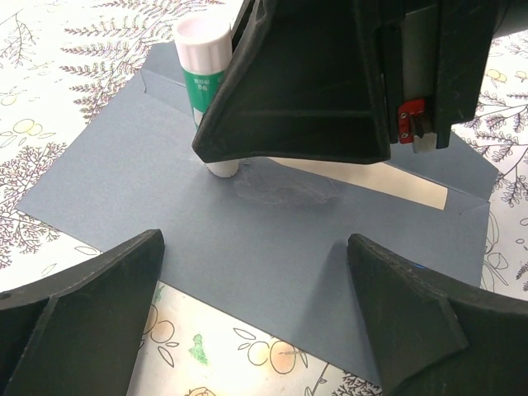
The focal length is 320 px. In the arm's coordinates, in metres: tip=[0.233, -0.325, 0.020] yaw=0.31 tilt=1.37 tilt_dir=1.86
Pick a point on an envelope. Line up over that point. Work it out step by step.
Envelope: pixel (256, 238)
Going straight down, the gripper lands at: (253, 244)
Offset right in the image ≈ 0.001 m
Offset up in the image ≈ 0.004 m
Image right, in the arm's axes = (cos(yaw), sin(yaw)) = (cos(0.31), sin(0.31)) = (0.952, 0.305)
Image up, in the arm's axes = (-sin(yaw), cos(yaw)) = (-0.305, 0.952)
Move = offset right × image right + offset up × image up = 0.001 × (0.952, 0.305) + 0.004 × (-0.305, 0.952) = (0.000, 0.004) m
Target = tip + move = (0.233, -0.325) + (0.000, 0.004) = (0.233, -0.321) m
Distance to move = √(0.000² + 0.004²) = 0.004 m
Lined up to begin with (within 0.02 m)? 0.004 < 0.02, so yes
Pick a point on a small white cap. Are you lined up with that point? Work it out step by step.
Small white cap: pixel (202, 33)
Going straight down, the gripper lands at: (253, 244)
Offset right in the image ≈ -0.022 m
Offset up in the image ≈ 0.045 m
Image right, in the arm's axes = (cos(yaw), sin(yaw)) = (cos(0.31), sin(0.31)) = (0.952, 0.305)
Image up, in the arm's axes = (-sin(yaw), cos(yaw)) = (-0.305, 0.952)
Move = offset right × image right + offset up × image up = -0.022 × (0.952, 0.305) + 0.045 × (-0.305, 0.952) = (-0.035, 0.036) m
Target = tip + move = (0.233, -0.325) + (-0.035, 0.036) = (0.198, -0.289) m
Distance to move = √((-0.035)² + 0.036²) = 0.050 m
Lined up (within 0.02 m)? 0.050 ≥ 0.02, so no
